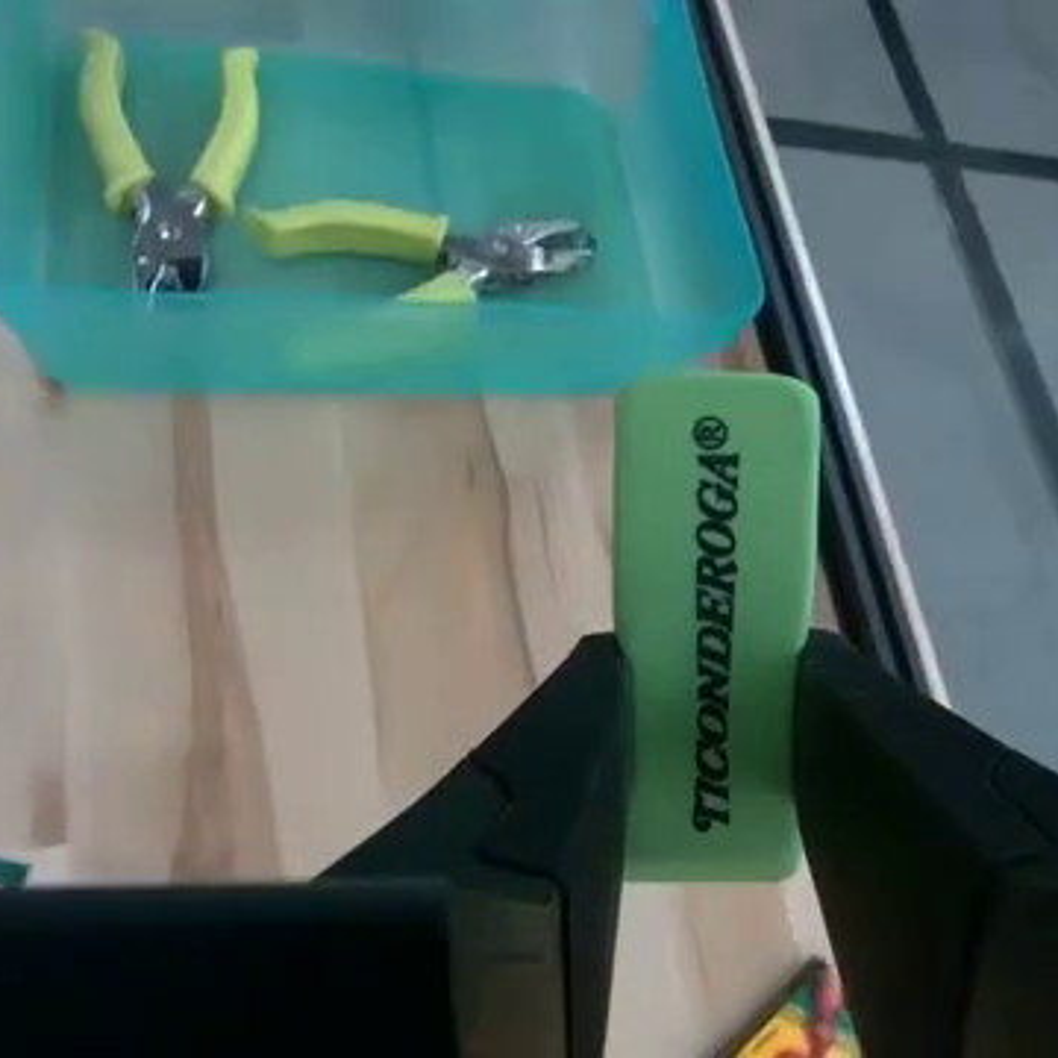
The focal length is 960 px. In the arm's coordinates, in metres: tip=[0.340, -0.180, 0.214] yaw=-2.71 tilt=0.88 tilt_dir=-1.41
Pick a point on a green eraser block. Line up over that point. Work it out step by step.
Green eraser block: pixel (715, 633)
Spot straight below the gripper: (723, 686)
Error right in the image ≈ -0.005 m
Error up in the image ≈ 0.003 m
Image right, in the arm's axes = (cos(yaw), sin(yaw)) = (cos(-2.71), sin(-2.71)) = (-0.908, -0.418)
Image up, in the arm's axes = (-sin(yaw), cos(yaw)) = (0.418, -0.908)
Move = error right × image right + error up × image up = -0.005 × (-0.908, -0.418) + 0.003 × (0.418, -0.908) = (0.006, -0.001) m
Target = tip + move = (0.340, -0.180) + (0.006, -0.001) = (0.346, -0.181) m
Length of the move = √(0.006² + (-0.001)²) = 0.006 m
Already lined up (within 0.02 m)? 0.006 < 0.02, so yes
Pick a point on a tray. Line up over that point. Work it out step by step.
Tray: pixel (51, 307)
Spot straight below the gripper: (723, 686)
Error right in the image ≈ -0.134 m
Error up in the image ≈ 0.143 m
Image right, in the arm's axes = (cos(yaw), sin(yaw)) = (cos(-2.71), sin(-2.71)) = (-0.908, -0.418)
Image up, in the arm's axes = (-sin(yaw), cos(yaw)) = (0.418, -0.908)
Move = error right × image right + error up × image up = -0.134 × (-0.908, -0.418) + 0.143 × (0.418, -0.908) = (0.181, -0.074) m
Target = tip + move = (0.340, -0.180) + (0.181, -0.074) = (0.521, -0.254) m
Length of the move = √(0.181² + (-0.074)²) = 0.196 m
Already lined up (within 0.02 m)? 0.196 ≥ 0.02, so no
